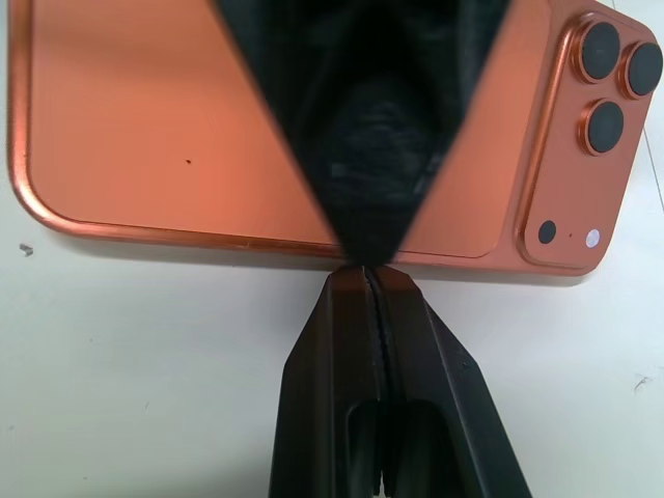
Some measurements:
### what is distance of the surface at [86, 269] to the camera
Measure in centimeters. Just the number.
9.0

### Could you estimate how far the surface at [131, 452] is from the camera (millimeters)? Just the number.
88

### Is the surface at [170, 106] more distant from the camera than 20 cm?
no

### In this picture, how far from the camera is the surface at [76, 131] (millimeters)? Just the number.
79

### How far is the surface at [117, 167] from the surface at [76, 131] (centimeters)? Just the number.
1.0

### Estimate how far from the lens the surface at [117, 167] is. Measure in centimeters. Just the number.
8.3

